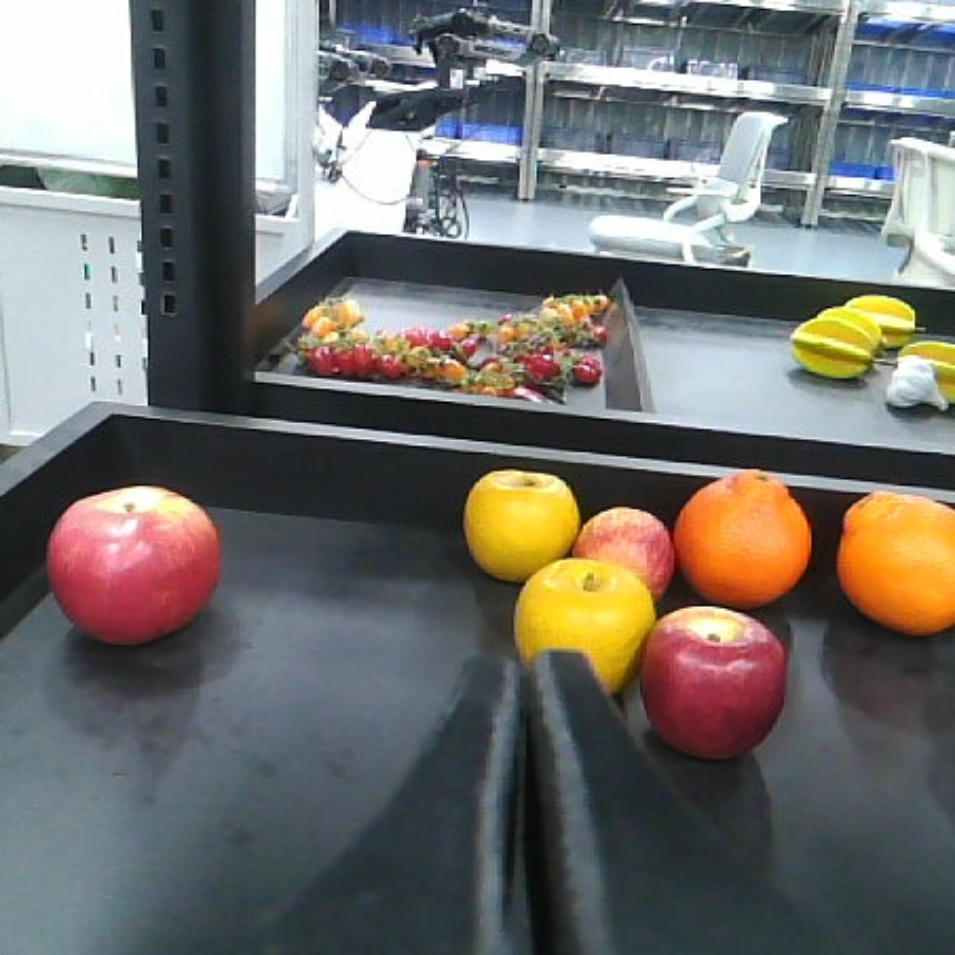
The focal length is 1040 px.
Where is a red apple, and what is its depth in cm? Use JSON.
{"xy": [134, 554], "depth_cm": 59.0}
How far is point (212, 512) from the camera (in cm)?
80.7
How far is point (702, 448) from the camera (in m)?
0.893
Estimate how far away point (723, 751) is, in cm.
56.5
